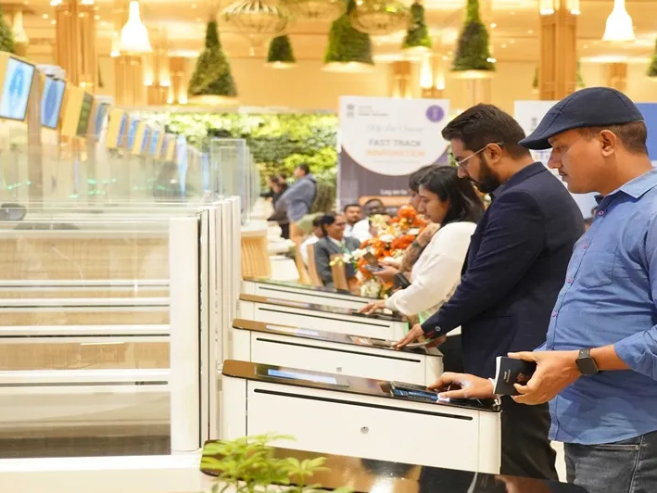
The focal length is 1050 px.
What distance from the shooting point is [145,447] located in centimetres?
206

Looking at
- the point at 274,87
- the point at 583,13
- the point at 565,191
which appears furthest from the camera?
the point at 274,87

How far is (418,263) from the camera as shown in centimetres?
372

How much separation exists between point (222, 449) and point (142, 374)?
90 cm

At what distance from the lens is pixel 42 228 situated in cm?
258

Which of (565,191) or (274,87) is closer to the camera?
(565,191)

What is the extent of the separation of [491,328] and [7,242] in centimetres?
134

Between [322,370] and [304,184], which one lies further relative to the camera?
[304,184]

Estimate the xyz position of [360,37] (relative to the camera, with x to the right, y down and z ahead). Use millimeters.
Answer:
(438, -2818, 14163)

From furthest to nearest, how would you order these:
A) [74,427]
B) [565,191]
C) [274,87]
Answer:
[274,87]
[565,191]
[74,427]

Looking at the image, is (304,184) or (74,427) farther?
(304,184)

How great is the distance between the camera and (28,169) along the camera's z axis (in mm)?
8398

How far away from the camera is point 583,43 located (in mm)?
28724

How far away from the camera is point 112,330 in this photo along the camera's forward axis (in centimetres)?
240

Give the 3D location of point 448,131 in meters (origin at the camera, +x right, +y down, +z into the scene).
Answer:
(0.36, -0.35, 3.16)

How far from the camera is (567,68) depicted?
17011mm

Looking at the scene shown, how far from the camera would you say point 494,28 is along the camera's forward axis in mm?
26739

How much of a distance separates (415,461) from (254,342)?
1018 millimetres

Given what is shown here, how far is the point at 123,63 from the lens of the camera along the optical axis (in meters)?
26.4

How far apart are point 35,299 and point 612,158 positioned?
1364 millimetres

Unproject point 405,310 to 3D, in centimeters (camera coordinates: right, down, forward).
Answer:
(27, 23, 369)

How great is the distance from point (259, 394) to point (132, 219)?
559 millimetres

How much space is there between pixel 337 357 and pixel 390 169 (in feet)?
24.5
